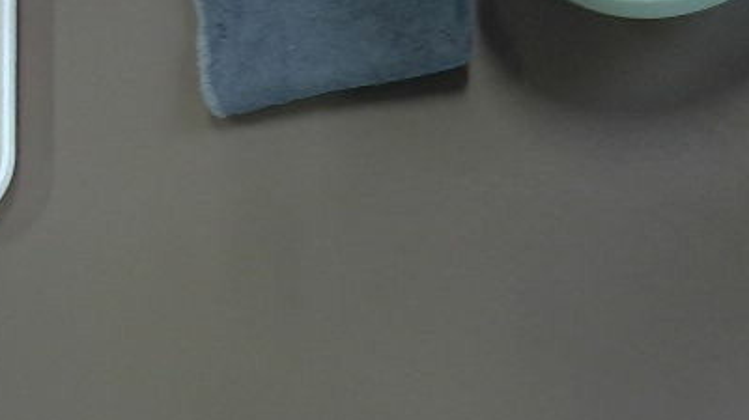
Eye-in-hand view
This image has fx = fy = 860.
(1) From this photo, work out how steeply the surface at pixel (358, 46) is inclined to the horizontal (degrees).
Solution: 12
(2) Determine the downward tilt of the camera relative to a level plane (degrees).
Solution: 70
